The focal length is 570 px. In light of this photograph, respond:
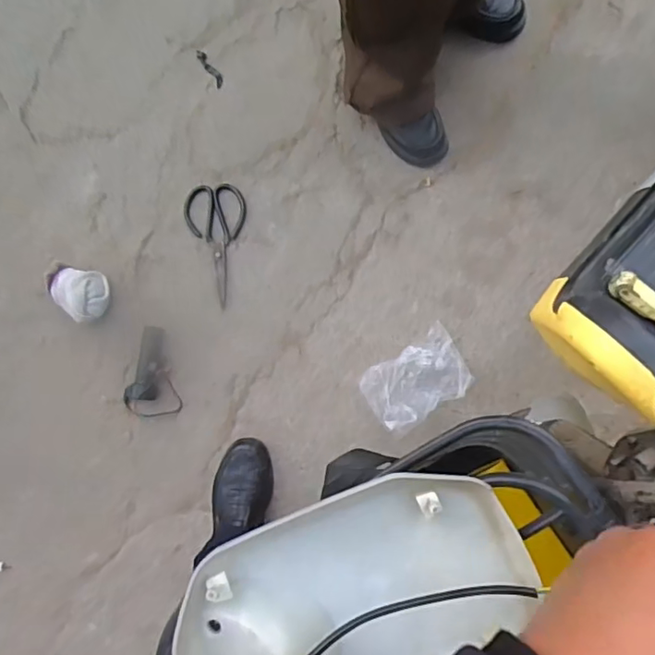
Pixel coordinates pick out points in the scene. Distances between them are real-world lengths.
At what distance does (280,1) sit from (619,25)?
0.602m

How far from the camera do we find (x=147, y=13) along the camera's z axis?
1.090 m

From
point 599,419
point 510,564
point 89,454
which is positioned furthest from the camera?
point 89,454

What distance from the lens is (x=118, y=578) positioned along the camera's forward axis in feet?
3.414

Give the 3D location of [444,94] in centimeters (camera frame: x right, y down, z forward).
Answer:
(20.8, -41.2, 100.2)

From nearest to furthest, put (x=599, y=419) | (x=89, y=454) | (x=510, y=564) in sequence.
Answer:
(x=510, y=564) → (x=599, y=419) → (x=89, y=454)

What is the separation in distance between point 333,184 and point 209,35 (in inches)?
14.46

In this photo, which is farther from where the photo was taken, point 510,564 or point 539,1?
point 539,1

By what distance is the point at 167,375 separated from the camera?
3.403 feet

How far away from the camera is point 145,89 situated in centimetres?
106.6

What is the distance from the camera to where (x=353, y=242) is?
102.2 centimetres

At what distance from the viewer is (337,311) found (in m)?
1.021

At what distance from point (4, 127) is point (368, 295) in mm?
836

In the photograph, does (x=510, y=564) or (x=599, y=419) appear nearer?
(x=510, y=564)

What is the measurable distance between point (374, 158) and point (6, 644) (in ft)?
3.592

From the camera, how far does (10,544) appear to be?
1058 mm

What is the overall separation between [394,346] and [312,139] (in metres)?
0.406

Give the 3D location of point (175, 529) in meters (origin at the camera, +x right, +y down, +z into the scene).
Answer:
(-0.270, 0.359, 1.014)

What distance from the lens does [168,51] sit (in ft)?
3.503

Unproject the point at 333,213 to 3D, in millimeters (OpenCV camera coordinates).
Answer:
(10, -205, 1024)

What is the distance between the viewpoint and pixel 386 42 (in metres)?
0.795

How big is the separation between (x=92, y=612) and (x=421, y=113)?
1059mm
